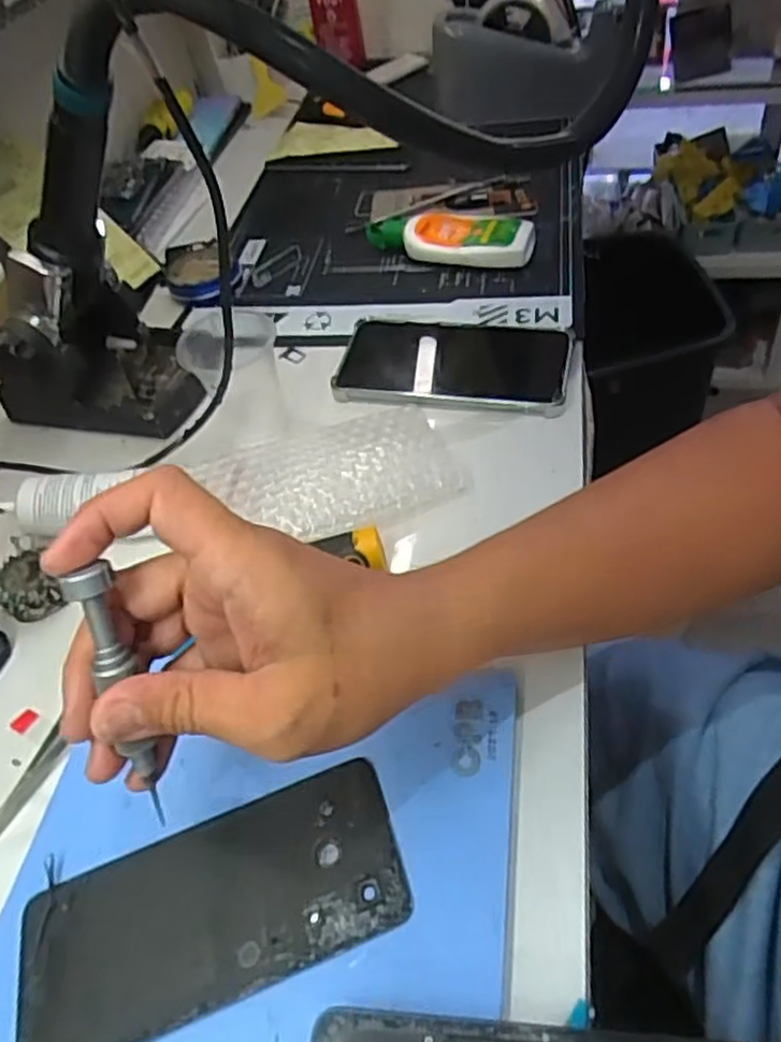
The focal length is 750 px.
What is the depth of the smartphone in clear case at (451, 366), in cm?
55.3
